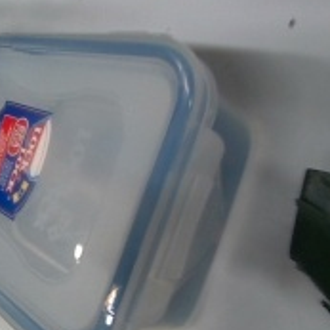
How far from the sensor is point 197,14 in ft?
0.568

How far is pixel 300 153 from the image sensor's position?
0.137 meters

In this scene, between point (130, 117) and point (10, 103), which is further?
point (10, 103)

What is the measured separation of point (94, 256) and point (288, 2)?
0.109 m

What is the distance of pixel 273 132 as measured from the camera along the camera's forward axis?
0.143 metres

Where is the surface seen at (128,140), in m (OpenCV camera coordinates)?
(-0.010, -0.007, 0.111)

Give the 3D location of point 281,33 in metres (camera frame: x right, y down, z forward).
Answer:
(0.039, -0.045, 0.150)

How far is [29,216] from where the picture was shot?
0.125 m

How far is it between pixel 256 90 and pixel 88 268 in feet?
0.278

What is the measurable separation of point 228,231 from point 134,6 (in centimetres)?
11.5

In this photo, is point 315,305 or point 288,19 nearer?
point 315,305

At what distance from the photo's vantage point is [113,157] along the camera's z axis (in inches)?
4.44

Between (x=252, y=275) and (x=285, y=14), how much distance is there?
3.50 inches

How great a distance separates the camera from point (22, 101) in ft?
0.465

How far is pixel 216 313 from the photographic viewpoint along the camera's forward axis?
0.456 feet

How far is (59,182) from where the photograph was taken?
121 millimetres

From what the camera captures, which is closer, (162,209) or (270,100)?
(162,209)
